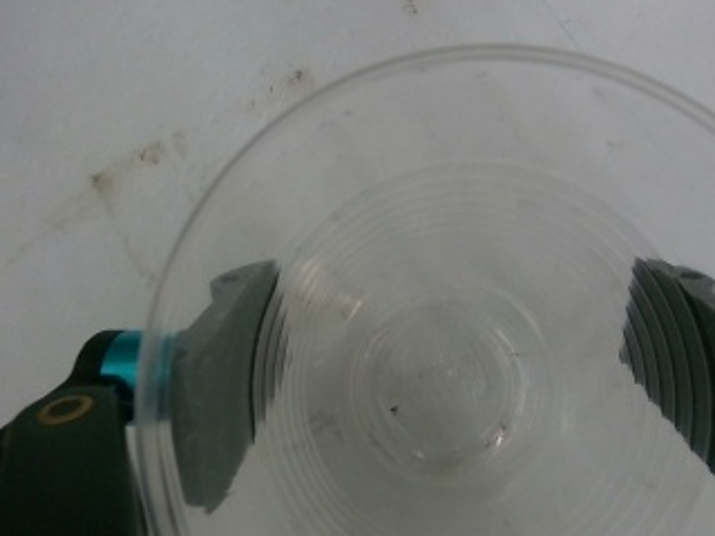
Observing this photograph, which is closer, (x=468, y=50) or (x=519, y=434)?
(x=519, y=434)

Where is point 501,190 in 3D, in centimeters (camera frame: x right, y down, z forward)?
(4.5, -2.4, 14.8)

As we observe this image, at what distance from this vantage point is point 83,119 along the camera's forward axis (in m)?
0.161

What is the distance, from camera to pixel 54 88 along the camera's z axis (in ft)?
0.537

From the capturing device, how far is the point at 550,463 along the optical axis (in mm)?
129

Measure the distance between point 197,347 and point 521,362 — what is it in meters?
0.097

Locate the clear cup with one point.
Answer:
(499,291)

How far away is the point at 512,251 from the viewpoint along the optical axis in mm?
144

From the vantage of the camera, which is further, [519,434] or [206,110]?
[206,110]

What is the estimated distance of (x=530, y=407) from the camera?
0.437ft

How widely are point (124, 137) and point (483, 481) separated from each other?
0.149m

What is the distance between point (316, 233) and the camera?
0.486 feet

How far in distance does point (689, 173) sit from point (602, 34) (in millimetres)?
56

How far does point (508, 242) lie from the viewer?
0.144 meters

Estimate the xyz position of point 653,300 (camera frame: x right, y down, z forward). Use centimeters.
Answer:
(6.3, 0.7, 9.7)

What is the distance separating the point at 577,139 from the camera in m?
0.151

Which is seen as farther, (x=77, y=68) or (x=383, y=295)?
(x=77, y=68)
